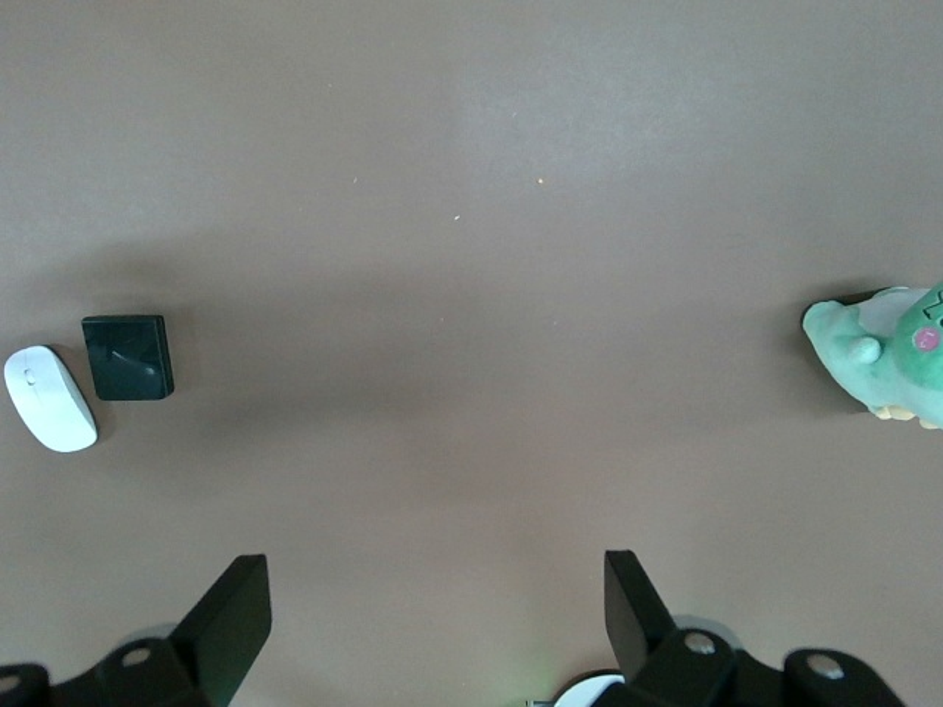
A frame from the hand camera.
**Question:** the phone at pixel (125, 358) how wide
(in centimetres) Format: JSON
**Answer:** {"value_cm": 7.6}

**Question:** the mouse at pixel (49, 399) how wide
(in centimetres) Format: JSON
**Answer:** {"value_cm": 6.2}

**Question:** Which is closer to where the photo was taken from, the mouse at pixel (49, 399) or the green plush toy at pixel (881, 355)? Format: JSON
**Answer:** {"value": "green plush toy"}

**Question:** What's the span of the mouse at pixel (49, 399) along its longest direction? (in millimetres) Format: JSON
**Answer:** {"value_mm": 112}

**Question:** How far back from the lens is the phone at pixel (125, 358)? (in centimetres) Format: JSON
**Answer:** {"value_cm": 54.6}

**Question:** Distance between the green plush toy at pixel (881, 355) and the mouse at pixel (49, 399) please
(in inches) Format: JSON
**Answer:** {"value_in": 30.0}

